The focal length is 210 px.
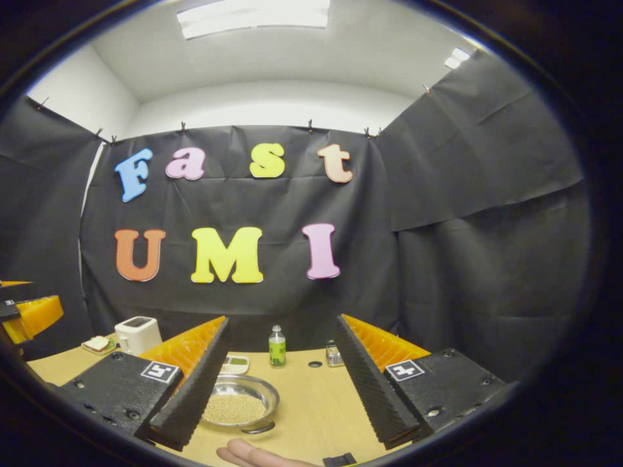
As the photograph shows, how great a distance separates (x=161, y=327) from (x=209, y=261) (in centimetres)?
49.6

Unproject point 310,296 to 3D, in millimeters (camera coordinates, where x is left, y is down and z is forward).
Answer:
(-2, 354, 992)

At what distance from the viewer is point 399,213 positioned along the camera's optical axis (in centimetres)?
108.5

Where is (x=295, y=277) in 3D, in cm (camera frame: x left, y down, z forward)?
(7.4, 24.4, 100.1)

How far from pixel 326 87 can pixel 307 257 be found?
86.91 inches

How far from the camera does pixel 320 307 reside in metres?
0.990

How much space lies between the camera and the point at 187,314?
32.37 inches

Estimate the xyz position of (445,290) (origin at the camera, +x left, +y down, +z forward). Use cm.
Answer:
(-58.6, 26.5, 72.7)

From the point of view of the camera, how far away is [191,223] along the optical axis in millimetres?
942

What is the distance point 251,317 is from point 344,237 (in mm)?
660

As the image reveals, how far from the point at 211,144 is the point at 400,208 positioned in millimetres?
1178

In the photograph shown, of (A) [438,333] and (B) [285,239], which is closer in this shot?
(A) [438,333]

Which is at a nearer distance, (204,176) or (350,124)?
(204,176)

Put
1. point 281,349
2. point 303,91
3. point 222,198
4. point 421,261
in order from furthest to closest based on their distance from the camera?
point 303,91, point 222,198, point 421,261, point 281,349

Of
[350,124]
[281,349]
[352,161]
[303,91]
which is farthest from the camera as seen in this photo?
[303,91]

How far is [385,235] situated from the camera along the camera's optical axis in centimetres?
112.1

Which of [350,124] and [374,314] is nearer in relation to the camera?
[374,314]

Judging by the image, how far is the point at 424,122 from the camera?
85.5 centimetres

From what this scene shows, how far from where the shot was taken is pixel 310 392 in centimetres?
47.4

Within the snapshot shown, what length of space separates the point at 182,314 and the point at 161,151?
42.67 inches

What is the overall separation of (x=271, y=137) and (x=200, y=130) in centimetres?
46.4

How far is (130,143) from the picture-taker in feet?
2.875

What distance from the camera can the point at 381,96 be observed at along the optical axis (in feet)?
6.549
